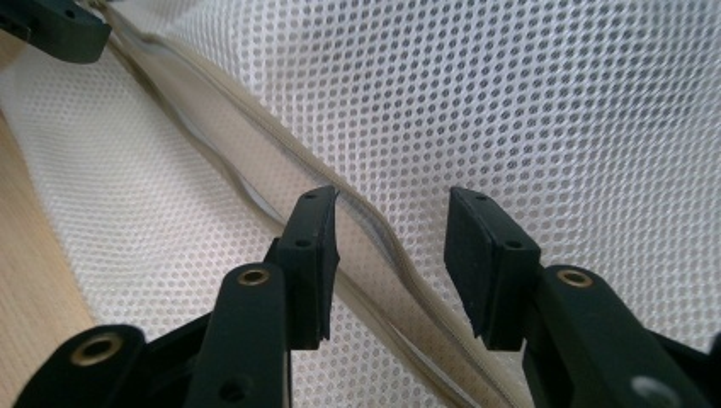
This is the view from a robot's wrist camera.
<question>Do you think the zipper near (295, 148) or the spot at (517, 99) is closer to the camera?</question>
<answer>Looks like the spot at (517, 99).</answer>
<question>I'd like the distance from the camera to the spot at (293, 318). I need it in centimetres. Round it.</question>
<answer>Somewhere near 7 cm.</answer>
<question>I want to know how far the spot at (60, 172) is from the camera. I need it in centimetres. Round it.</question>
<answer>About 19 cm from the camera.</answer>
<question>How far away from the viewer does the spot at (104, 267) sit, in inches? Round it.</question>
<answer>Somewhere near 6 in.</answer>
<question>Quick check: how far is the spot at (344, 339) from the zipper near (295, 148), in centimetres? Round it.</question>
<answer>8 cm</answer>
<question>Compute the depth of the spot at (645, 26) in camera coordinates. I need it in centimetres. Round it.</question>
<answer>Somewhere near 13 cm.</answer>
